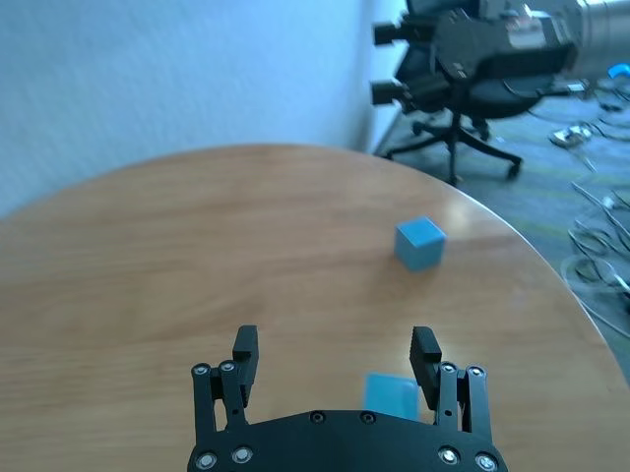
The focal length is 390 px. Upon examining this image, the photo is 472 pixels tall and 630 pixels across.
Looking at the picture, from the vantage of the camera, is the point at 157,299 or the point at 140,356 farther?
the point at 157,299

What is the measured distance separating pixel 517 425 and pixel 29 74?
561mm

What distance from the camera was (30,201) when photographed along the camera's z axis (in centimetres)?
45.5

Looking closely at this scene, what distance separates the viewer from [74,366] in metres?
0.279

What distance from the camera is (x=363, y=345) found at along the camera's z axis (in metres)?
0.276

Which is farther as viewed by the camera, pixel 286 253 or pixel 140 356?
pixel 286 253

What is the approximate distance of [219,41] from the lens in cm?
70.2

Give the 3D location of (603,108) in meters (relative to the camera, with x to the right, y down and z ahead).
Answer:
(1.693, -0.759, 2.208)

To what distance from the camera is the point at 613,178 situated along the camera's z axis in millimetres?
1694

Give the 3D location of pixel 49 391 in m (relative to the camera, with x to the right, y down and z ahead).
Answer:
(-0.180, 0.105, 0.264)

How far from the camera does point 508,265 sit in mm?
326

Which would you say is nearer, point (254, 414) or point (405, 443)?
point (405, 443)

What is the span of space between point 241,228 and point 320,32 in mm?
909

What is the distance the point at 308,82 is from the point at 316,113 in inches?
4.68

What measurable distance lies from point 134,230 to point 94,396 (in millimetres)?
182

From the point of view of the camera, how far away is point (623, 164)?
5.806 feet

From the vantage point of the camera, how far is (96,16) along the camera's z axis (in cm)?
47.9
